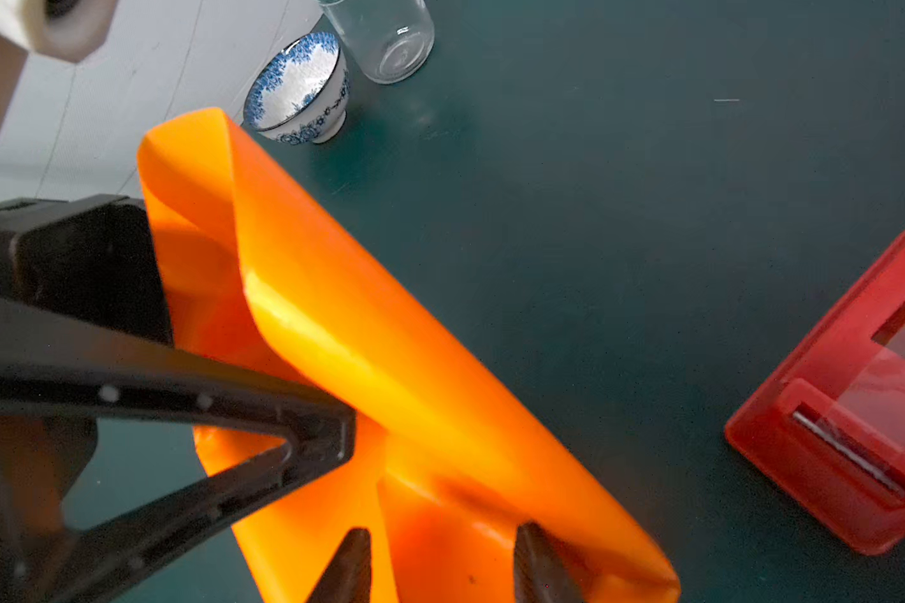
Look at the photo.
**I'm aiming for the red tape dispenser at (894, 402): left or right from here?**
Right

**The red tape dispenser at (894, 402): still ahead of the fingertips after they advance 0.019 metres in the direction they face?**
Yes

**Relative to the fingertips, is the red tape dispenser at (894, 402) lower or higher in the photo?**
Higher

